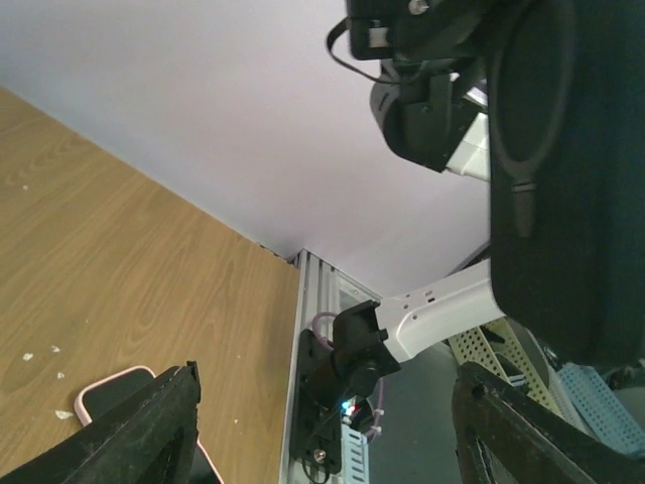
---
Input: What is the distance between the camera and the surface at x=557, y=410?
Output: 83.6 centimetres
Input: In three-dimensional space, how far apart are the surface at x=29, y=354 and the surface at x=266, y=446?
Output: 25.0 centimetres
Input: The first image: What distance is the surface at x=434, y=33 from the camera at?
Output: 16.3 centimetres
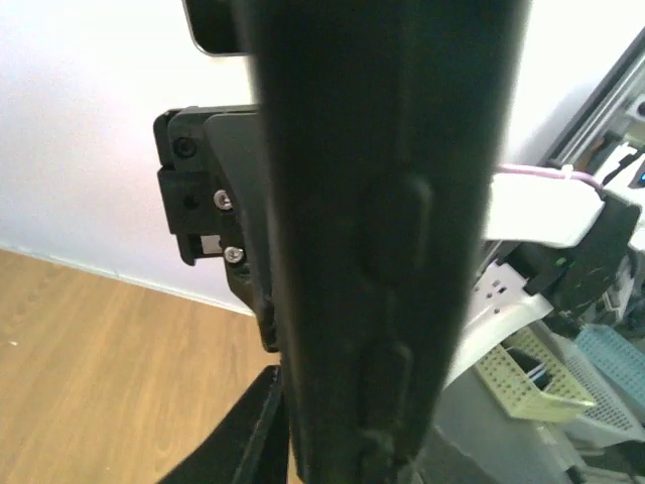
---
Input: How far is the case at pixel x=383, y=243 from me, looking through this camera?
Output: 4.4 centimetres
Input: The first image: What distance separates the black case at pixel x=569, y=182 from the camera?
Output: 9.4 centimetres
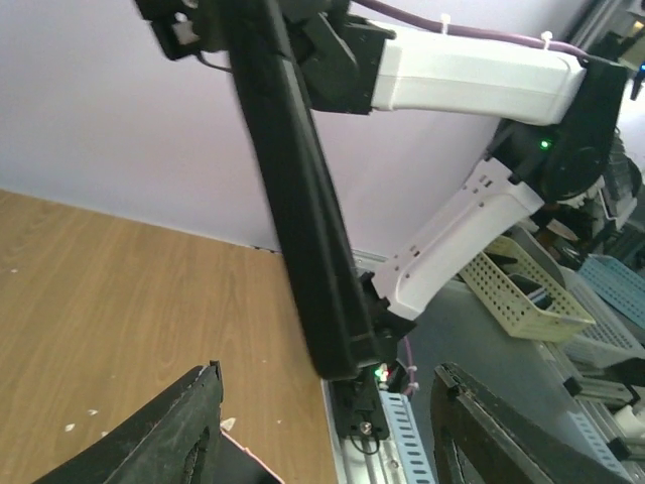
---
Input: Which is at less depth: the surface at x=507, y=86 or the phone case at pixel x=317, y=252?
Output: The phone case at pixel x=317, y=252
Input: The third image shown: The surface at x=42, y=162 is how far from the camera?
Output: 59.7 centimetres
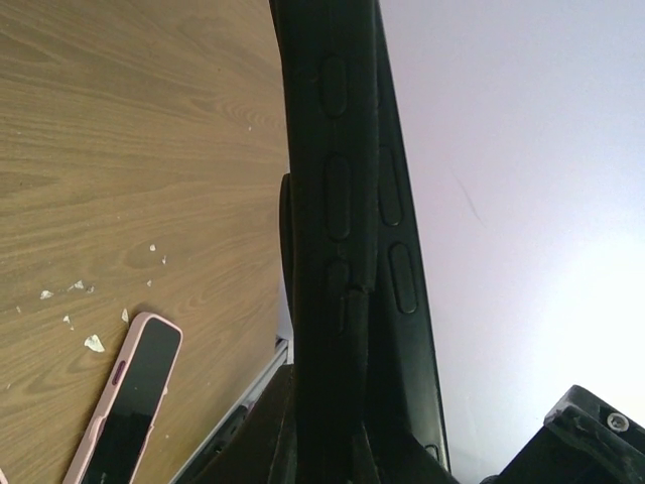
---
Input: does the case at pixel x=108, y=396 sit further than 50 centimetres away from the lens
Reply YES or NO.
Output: NO
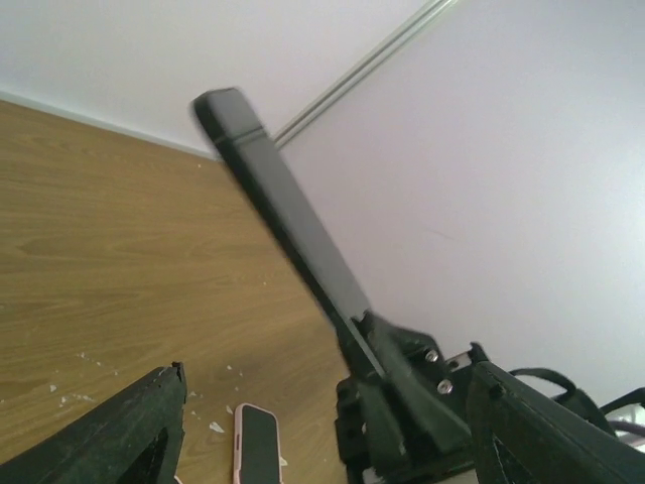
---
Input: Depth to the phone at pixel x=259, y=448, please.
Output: 51.5 centimetres
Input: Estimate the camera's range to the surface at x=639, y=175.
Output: 69.1 centimetres
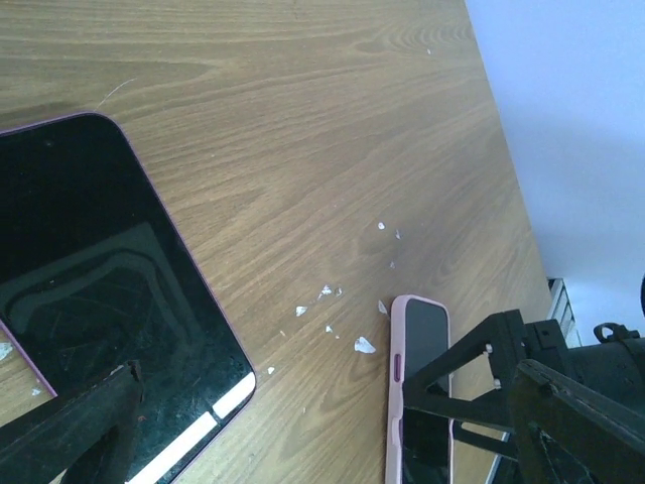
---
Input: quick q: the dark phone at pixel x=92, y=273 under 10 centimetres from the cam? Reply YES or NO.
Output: NO
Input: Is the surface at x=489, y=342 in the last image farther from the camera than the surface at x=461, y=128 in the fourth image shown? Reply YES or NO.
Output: NO
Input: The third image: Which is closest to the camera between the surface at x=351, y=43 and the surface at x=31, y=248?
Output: The surface at x=351, y=43
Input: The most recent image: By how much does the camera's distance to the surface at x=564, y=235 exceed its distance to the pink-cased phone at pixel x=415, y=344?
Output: 32.1 centimetres
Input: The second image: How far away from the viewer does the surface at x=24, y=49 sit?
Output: 49.9 centimetres
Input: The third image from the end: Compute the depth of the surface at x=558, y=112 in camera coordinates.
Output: 59.8 centimetres
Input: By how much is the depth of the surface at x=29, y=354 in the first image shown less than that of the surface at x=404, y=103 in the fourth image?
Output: 29.8 centimetres
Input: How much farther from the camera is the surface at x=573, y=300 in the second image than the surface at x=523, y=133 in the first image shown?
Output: 26.7 centimetres
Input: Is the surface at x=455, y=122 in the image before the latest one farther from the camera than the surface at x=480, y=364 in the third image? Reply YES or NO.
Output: YES
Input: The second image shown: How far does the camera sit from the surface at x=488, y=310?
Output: 41.0 centimetres
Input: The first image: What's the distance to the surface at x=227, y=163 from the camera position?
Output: 67.7 centimetres
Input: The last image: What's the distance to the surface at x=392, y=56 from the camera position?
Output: 35.2 centimetres
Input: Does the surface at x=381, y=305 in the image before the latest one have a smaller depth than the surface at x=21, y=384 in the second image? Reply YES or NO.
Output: NO
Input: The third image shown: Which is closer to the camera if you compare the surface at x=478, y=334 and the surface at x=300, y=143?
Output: The surface at x=300, y=143
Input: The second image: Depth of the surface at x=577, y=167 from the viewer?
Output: 67.2 centimetres
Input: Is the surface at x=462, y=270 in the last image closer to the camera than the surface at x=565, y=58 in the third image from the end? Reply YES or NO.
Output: YES
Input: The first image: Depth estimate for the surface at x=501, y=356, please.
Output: 92.5 centimetres
